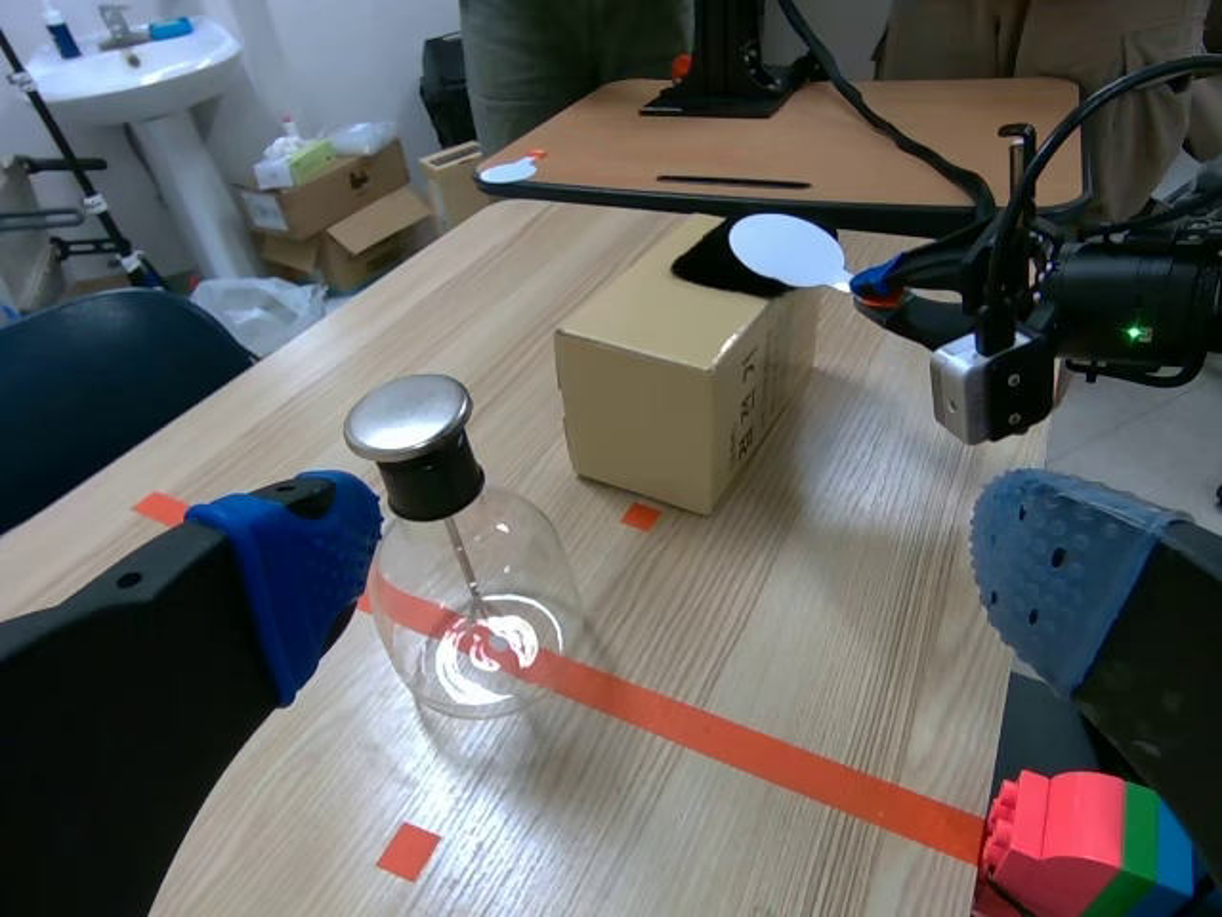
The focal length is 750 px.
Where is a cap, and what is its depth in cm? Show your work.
Position in the image: (409, 425)
Opposite edges: (390, 382), (455, 513)
Apparent size = sqrt((455 - 390)^2 + (513 - 382)^2) = 146 px
Physical size ≈ 5.9 cm
Distance = focal length * physical size / apparent size = 750 * 5.9 / 146 = 30.3 cm
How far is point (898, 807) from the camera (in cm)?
30.5
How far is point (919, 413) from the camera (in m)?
0.498
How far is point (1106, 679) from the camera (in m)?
0.084
